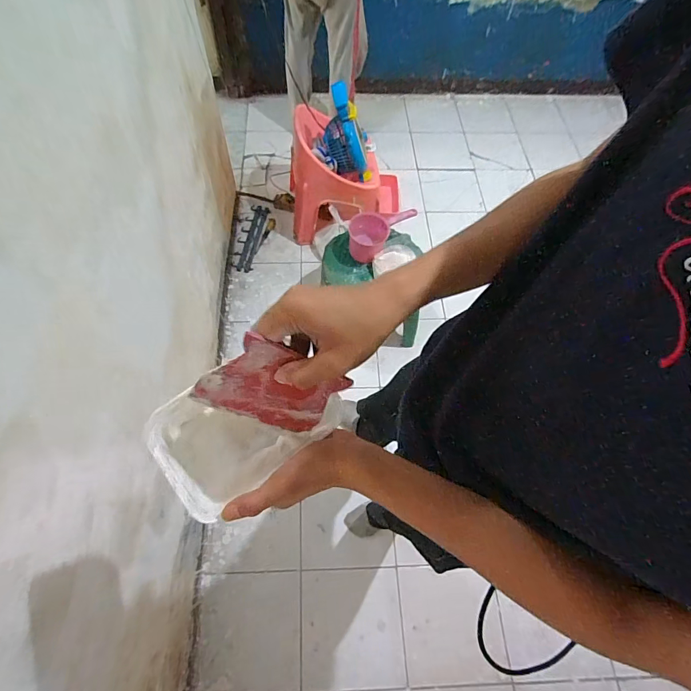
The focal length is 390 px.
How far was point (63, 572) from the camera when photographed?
519 millimetres

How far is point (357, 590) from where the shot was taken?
45.17 inches

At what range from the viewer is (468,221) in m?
1.945

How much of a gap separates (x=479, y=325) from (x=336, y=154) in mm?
1331

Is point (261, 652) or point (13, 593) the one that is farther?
point (261, 652)

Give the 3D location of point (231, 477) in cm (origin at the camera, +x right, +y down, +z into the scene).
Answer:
(-11.5, 13.3, 38.1)

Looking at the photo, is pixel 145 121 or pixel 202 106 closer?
pixel 145 121

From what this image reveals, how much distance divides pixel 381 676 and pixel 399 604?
0.178 metres

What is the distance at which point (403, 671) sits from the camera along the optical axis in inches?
41.44

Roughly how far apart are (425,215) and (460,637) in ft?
5.471

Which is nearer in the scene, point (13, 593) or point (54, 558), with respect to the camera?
point (13, 593)

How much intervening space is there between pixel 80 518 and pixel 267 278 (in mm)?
1244

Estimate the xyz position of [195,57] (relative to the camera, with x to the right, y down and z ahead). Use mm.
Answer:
(-483, -922, 1238)

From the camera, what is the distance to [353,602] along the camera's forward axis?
113.0 cm

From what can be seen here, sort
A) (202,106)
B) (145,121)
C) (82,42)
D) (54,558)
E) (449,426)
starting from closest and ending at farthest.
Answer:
(449,426) < (54,558) < (82,42) < (145,121) < (202,106)

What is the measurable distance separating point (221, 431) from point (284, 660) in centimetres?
100.0

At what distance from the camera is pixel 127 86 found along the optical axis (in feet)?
2.868

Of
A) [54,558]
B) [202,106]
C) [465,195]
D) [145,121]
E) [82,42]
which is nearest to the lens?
[54,558]

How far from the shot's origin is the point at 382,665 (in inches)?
41.66

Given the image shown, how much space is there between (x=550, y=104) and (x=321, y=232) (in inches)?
65.35

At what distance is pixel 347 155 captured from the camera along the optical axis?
1524mm

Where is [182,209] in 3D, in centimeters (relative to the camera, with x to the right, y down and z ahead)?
(-47.7, -39.8, 111.8)

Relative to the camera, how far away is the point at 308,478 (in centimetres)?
33.6
